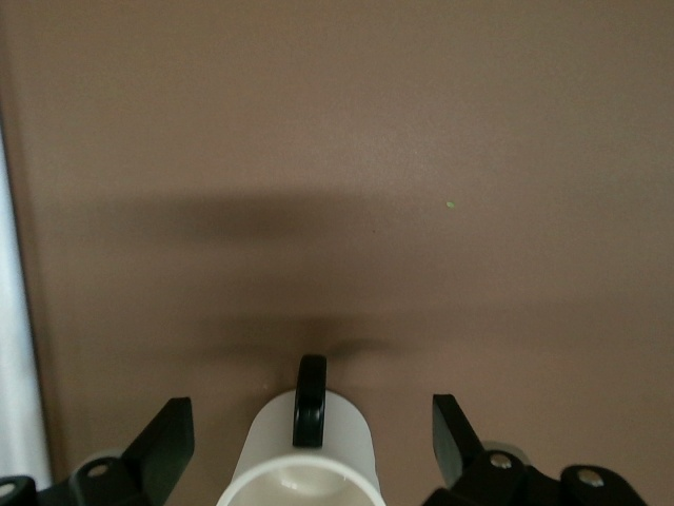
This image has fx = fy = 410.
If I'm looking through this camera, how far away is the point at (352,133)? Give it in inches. 10 in
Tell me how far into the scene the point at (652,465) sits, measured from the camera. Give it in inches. 12 in
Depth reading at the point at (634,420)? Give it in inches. 11 in
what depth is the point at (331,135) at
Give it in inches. 10 in
